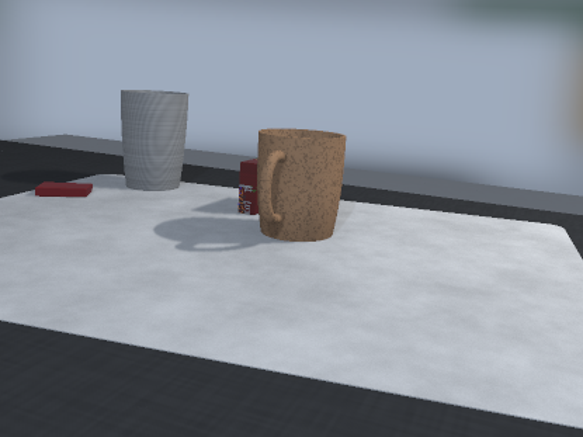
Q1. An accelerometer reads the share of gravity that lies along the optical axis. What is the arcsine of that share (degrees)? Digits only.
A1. 14

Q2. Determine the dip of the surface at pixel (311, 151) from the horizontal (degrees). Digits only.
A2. 90

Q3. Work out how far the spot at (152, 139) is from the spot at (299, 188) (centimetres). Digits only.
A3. 25.2

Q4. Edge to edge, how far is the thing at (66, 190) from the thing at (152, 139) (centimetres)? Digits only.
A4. 4.5

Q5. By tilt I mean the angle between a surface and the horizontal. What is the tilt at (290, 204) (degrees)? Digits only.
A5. 86

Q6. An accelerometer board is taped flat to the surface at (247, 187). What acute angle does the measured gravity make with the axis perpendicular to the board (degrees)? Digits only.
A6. 90

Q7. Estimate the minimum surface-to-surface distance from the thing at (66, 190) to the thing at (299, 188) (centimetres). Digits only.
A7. 21.2

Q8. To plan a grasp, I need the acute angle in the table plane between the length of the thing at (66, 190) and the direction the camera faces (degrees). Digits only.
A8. 83

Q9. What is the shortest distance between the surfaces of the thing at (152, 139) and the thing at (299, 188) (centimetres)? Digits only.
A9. 17.4

